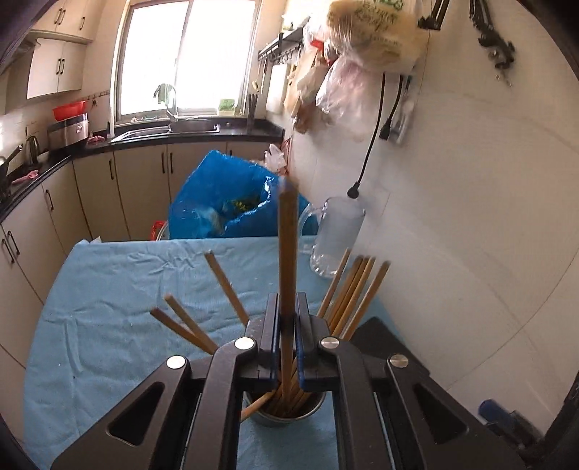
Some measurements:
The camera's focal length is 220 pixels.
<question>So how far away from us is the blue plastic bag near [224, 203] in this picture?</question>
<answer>~729 millimetres</answer>
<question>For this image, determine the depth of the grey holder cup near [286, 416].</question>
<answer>~164 millimetres</answer>
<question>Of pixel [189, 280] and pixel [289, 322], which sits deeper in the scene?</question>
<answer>pixel [189, 280]</answer>
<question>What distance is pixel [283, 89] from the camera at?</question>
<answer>~1143 millimetres</answer>
